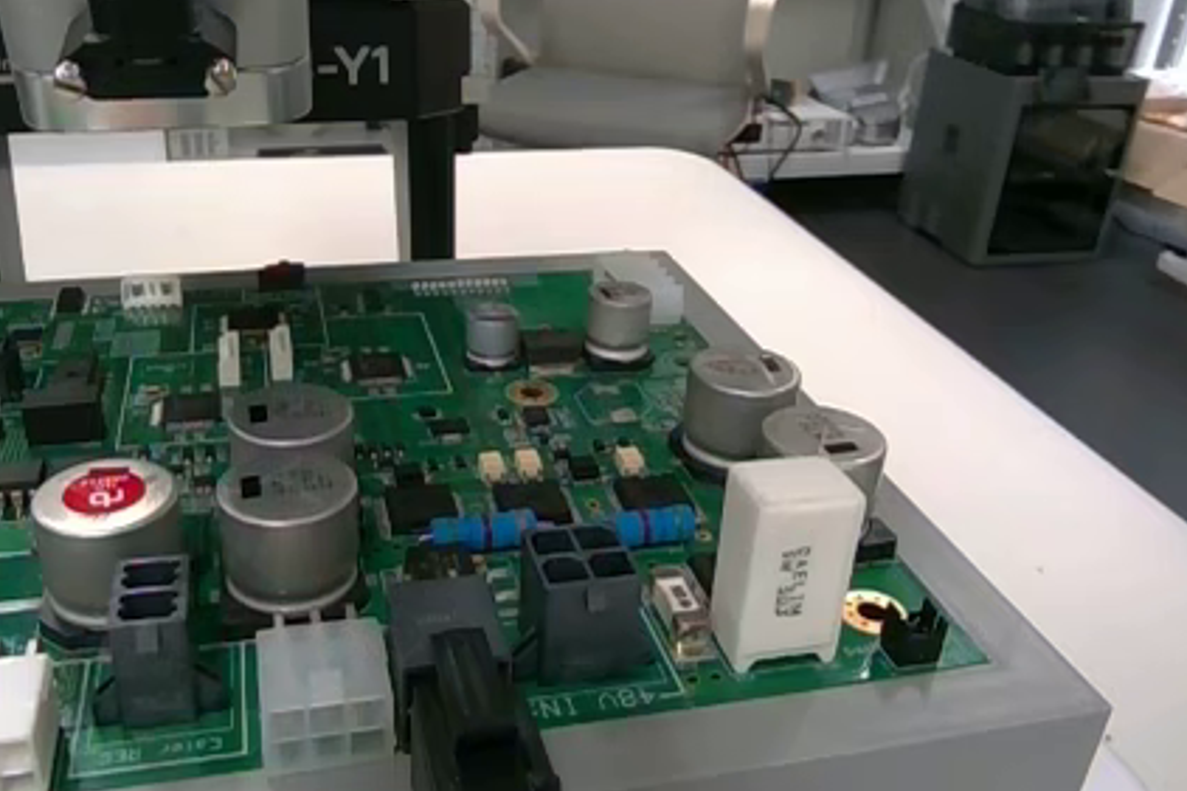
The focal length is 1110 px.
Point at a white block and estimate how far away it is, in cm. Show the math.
Location: (788, 547)
Edge pixels: (774, 656), (801, 461)
Span in the image = √((801 - 774)² + (656 - 461)²) = 197 px
True span ≈ 2.4 cm
Depth = focal length · true span / span in the image = 1110 · 2.4 / 197 = 13.5 cm
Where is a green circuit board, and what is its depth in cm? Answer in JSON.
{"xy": [431, 409], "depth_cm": 19.7}
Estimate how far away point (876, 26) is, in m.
3.136
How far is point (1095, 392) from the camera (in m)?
2.048
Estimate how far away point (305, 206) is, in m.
0.730
